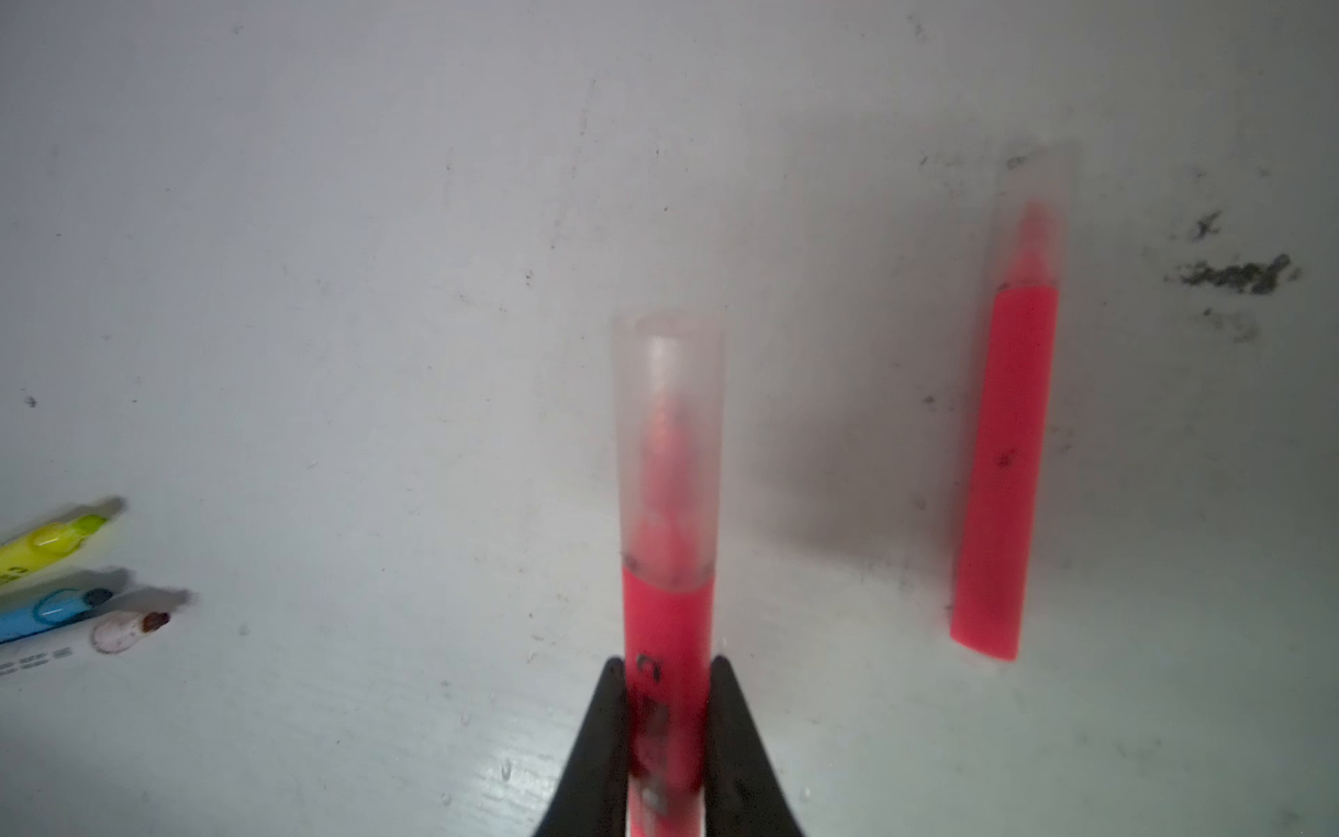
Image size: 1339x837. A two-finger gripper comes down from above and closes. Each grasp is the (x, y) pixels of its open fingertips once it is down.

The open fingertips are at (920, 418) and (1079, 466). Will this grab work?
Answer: Yes

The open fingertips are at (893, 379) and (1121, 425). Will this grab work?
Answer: Yes

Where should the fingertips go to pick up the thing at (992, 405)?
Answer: [[932, 399], [1074, 427]]

